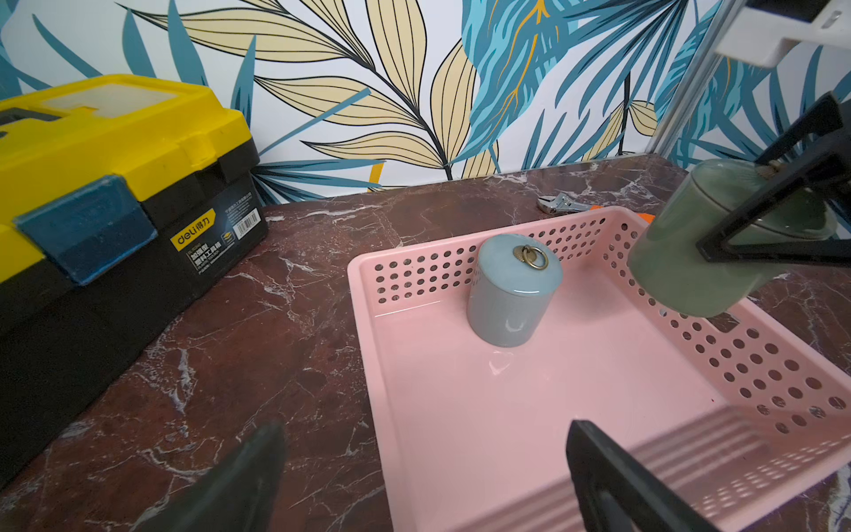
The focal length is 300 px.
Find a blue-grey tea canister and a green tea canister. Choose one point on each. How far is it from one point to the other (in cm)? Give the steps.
Blue-grey tea canister: at (513, 295), depth: about 26.2 cm
Green tea canister: at (681, 276), depth: about 22.2 cm
Gap across the image: about 11.6 cm
Depth gap = 26.2 - 22.2 = 4.0 cm
Distance = sqrt(gap across the image^2 + depth gap^2) = sqrt(11.6^2 + 4.0^2) = 12.3 cm
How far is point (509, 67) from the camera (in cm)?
50.9
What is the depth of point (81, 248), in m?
0.221
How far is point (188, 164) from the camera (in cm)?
28.5
